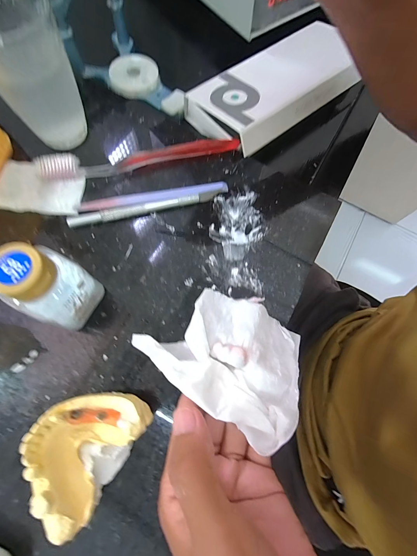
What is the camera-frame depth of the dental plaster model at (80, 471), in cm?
15.6
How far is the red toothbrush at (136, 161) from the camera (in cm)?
24.0
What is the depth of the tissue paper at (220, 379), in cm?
17.9
